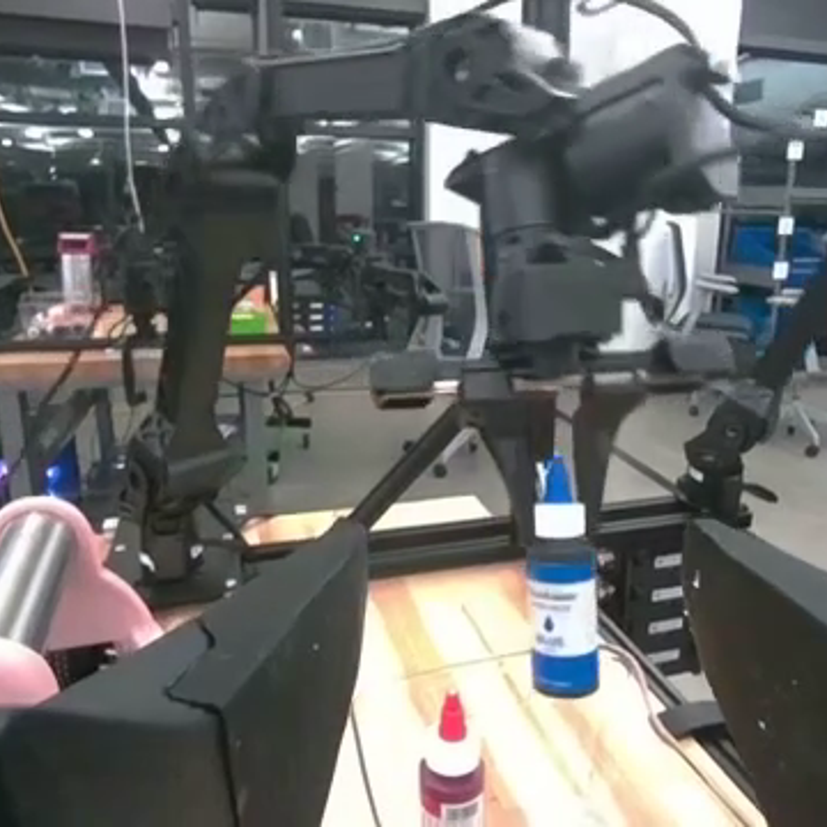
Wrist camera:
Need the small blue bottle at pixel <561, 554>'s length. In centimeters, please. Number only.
12.1
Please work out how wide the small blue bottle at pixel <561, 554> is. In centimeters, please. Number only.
3.5
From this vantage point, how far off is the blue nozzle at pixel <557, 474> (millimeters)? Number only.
377
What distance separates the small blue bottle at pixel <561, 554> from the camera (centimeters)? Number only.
37.2
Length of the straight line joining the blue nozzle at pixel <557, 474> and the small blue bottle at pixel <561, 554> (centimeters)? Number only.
4.0
